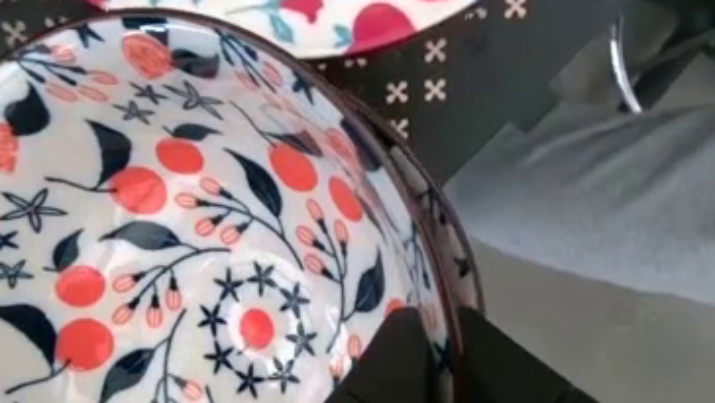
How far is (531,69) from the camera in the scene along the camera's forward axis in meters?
0.190

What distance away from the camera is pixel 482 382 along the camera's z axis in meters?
0.075

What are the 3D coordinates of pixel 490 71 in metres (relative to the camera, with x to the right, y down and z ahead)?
(0.039, -0.038, 0.189)

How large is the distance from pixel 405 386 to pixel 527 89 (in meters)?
0.139

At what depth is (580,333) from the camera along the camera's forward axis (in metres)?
1.277

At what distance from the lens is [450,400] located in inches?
3.55

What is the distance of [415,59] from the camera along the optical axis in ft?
0.610

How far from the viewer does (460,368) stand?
3.28 inches

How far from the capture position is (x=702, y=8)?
1.046 metres

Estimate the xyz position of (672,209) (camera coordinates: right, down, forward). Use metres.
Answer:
(0.275, 0.007, 0.542)

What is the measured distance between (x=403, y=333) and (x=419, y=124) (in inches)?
4.46

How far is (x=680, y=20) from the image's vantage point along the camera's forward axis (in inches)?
41.89

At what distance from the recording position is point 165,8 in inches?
4.56

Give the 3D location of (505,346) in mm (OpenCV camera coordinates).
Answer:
(20, 20, 85)
